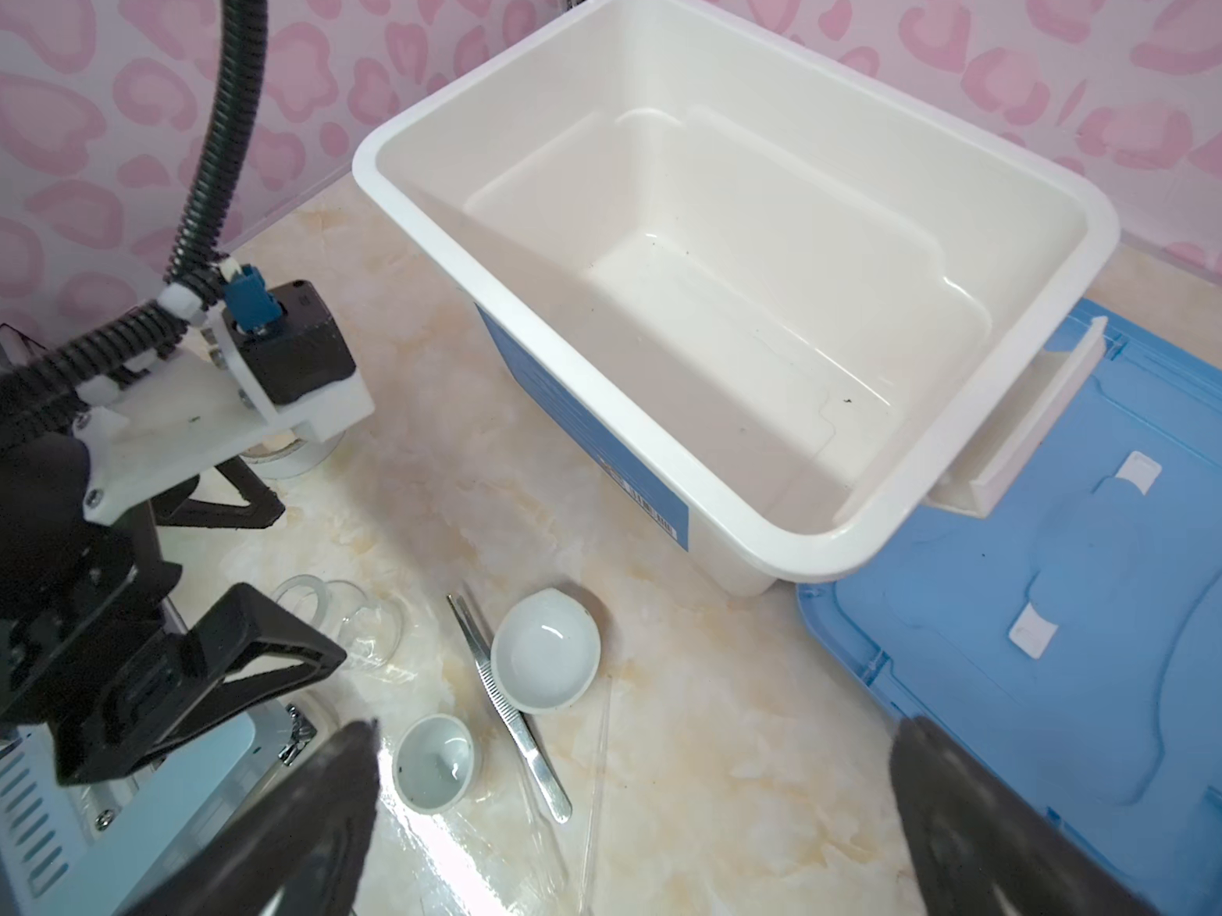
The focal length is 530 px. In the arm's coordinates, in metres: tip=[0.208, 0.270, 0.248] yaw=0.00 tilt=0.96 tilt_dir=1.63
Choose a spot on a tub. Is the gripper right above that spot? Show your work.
Tub: at (740, 318)
Where the gripper would land: (661, 750)
Error right in the image ~ 0.075 m
Error up in the image ~ 0.291 m
Image right, in the arm's axes = (cos(yaw), sin(yaw)) = (cos(0.00), sin(0.00)) = (1.000, 0.000)
Image up, in the arm's axes = (-sin(yaw), cos(yaw)) = (0.000, 1.000)
Move = error right * image right + error up * image up = 0.075 * (1.000, 0.000) + 0.291 * (0.000, 1.000) = (0.075, 0.291) m
Target = tip + move = (0.208, 0.270) + (0.075, 0.291) = (0.283, 0.561) m
Length of the move = sqrt(0.075**2 + 0.291**2) = 0.301 m
Lined up (within 0.02 m)? 0.301 >= 0.02, so no
